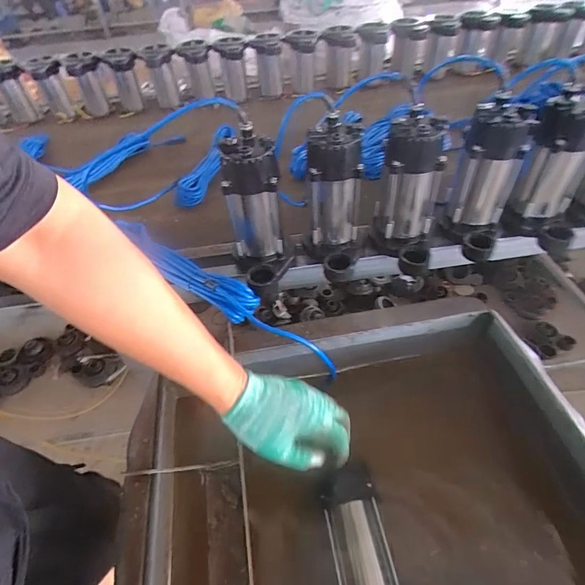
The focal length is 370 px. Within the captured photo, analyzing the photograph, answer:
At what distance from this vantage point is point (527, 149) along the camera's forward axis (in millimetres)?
592

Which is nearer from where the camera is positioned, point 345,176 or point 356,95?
point 345,176

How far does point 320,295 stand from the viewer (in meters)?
1.647

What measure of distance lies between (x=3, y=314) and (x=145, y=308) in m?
0.531

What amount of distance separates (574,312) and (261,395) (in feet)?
5.028

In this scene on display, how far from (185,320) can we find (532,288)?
1621 millimetres

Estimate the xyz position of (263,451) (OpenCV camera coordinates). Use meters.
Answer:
(-0.031, 0.172, 0.401)

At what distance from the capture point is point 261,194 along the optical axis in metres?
0.584

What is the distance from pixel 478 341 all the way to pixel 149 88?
1.425 metres

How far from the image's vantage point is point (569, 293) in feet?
4.906

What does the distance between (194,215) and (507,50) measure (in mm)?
1407

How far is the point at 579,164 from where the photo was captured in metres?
0.636

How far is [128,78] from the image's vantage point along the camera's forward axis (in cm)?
128.3

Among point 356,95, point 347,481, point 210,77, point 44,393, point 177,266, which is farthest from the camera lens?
point 44,393

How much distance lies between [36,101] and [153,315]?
146.7 cm

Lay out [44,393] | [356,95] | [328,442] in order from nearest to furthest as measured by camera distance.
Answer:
[328,442] < [356,95] < [44,393]

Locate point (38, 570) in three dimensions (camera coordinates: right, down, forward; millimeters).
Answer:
(-289, 317, 422)

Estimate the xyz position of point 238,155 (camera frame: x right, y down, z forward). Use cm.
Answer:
(-8.1, -20.6, 55.7)

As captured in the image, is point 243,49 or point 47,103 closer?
point 243,49

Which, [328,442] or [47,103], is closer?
[328,442]

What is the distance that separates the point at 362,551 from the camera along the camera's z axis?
506 millimetres

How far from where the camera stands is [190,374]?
37.0cm

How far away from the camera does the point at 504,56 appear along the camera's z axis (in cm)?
144.3
